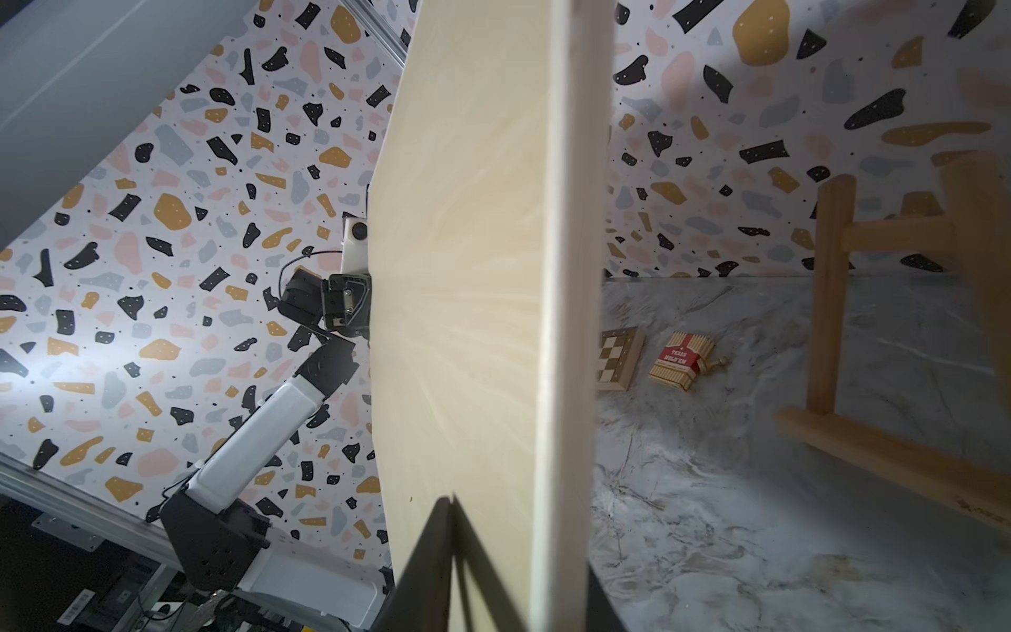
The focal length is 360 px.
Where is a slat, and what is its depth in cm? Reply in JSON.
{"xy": [851, 437], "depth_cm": 32.9}
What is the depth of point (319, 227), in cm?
77.6
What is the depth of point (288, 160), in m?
0.746
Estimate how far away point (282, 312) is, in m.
0.492
